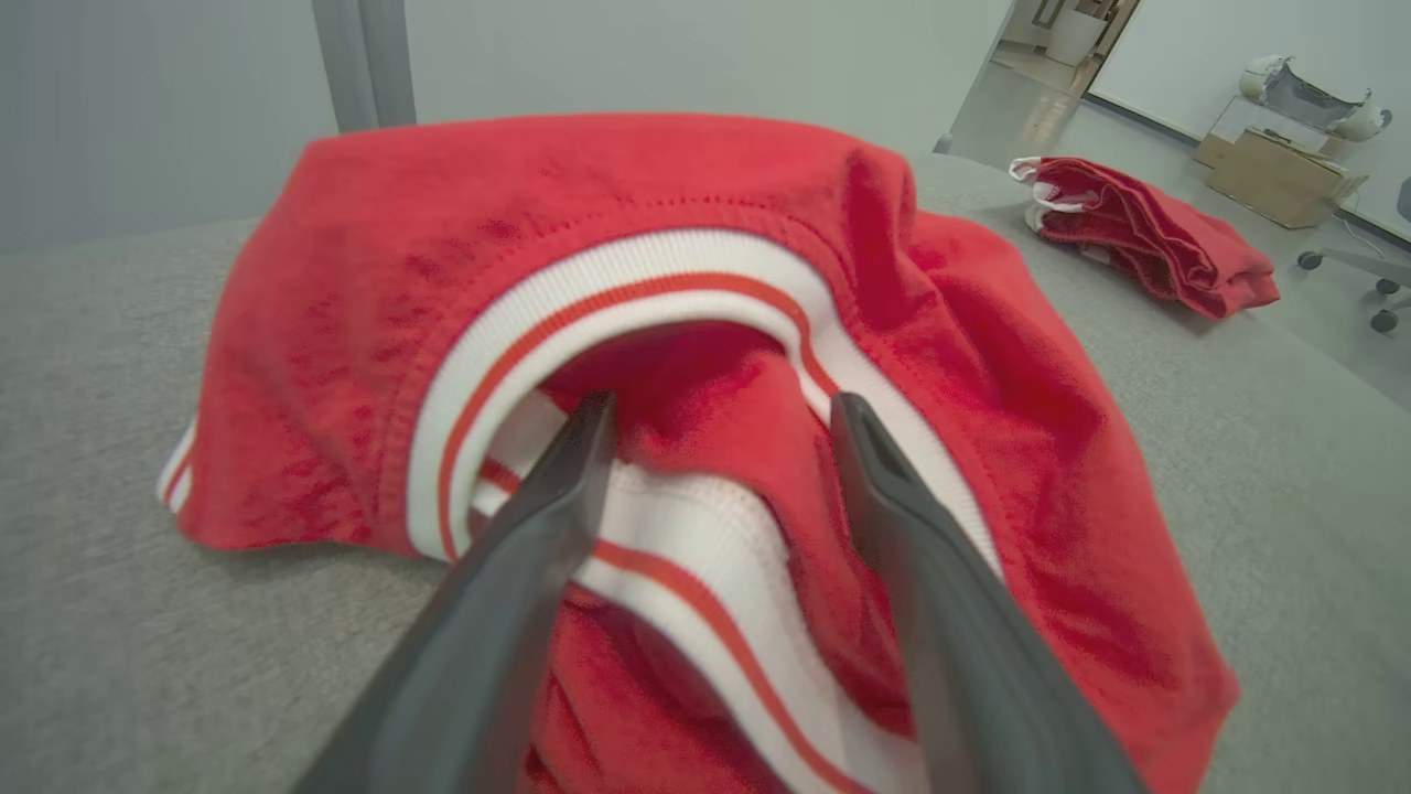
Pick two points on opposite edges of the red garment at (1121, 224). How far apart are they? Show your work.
True span ≈ 18.8 cm
Opposite edges: (1010, 171), (1276, 300)
Span in pixels = √((1276 − 1010)² + (300 − 171)²) = 296 px
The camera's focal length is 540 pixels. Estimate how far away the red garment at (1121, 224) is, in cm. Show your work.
Depth = focal length × true span / span in pixels = 540 × 18.8 / 296 = 34.3 cm
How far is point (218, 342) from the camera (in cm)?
9.5
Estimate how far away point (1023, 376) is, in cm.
10.6
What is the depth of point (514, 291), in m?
0.08
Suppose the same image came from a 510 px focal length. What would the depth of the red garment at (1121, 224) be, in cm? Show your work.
Depth = focal length × true span / span in pixels = 510 × 18.8 / 296 = 32.4 cm
